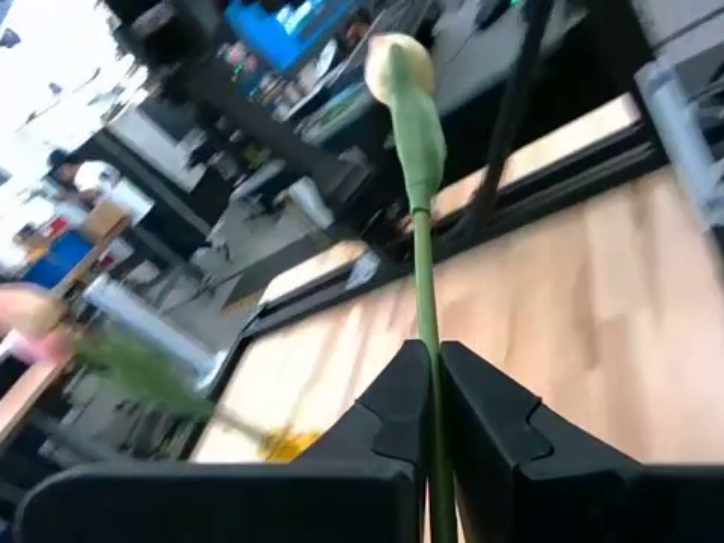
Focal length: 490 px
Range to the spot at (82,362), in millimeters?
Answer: 358mm
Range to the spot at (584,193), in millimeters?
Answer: 527mm
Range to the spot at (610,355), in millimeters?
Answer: 380mm
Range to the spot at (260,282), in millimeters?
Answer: 4111mm
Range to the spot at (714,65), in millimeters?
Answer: 481mm
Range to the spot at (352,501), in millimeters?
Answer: 35mm
